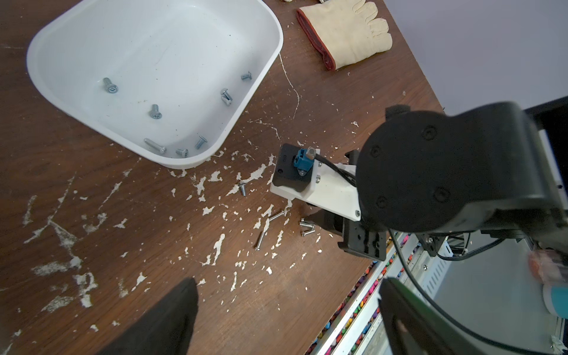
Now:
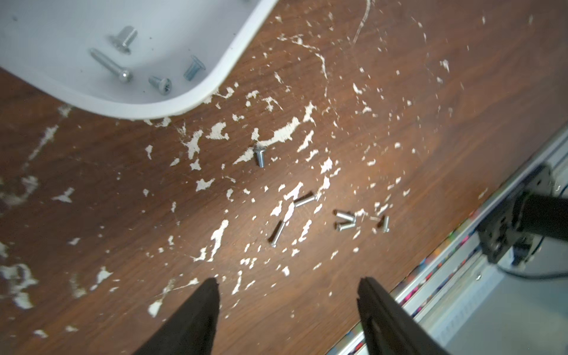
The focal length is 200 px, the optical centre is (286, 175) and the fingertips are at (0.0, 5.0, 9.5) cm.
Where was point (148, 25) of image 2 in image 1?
[174, 123]
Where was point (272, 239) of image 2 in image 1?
[256, 246]
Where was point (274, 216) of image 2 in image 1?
[256, 229]
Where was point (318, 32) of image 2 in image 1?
[271, 115]
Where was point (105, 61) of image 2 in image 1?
[152, 144]
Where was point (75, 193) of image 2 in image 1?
[127, 222]
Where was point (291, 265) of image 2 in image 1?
[273, 266]
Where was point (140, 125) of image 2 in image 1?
[168, 177]
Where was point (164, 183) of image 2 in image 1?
[182, 212]
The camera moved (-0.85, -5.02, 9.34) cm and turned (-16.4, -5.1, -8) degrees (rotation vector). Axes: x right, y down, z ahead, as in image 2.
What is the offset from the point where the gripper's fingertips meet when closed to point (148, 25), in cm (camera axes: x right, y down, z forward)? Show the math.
Same point in image 1: (174, 123)
Lens distortion: small
Without the rotation = (174, 123) rotated by (16.4, 5.1, 8) degrees = (196, 43)
Disparity in x = 196 − 148 = 48 px
Pixels from centre = 196 − 286 = -90 px
Depth = (focal length × move right − pixels from centre × move ahead) ÷ disparity = (200 × (-0.85) − (-90) × 9.34) ÷ 48 = (-170 − (-840.6)) ÷ 48 = 670.6 ÷ 48 = 14.0 cm
Right of the camera ≈ -9.7 cm
Down from the camera ≈ -9.9 cm
From the fingertips = (right, down, depth) − fingertips = (-9.7, -9.9, 14.0) − (0.0, 5.0, 9.5) = (-9.7, -14.9, 4.5) cm
Between the fingers? no
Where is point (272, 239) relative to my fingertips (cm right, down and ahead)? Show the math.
Same point in image 1: (256, 246)
Lens distortion: small
Without the rotation = (256, 246) rotated by (16.4, 5.1, 8) degrees = (270, 182)
Disparity in y = 182 − 239 = -57 px
Pixels from centre = 182 − 175 = 7 px
Depth = (focal length × move down − pixels from centre × move ahead) ÷ disparity = (200 × (-5.02) − 7 × 9.34) ÷ (-57) = (-1004 − 65.38) ÷ (-57) = -1069.38 ÷ (-57) = 18.8 cm
Right of the camera ≈ -1.3 cm
Down from the camera ≈ 5.7 cm
From the fingertips = (right, down, depth) − fingertips = (-1.3, 5.7, 18.8) − (0.0, 5.0, 9.5) = (-1.3, 0.7, 9.3) cm
Between the fingers? no
